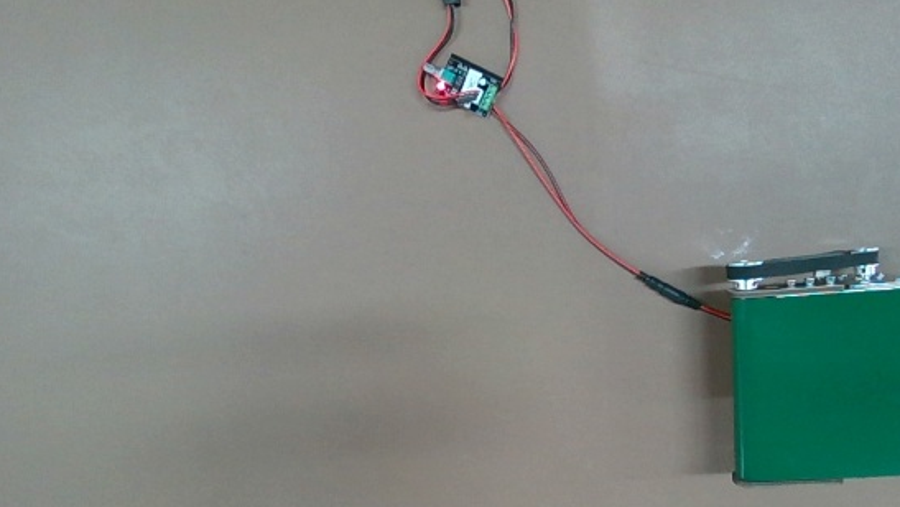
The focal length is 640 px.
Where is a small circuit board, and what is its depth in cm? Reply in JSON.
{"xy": [463, 78], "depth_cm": 52.7}
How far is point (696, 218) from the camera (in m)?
0.54
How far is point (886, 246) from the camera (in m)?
0.53
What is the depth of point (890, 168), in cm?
51.7
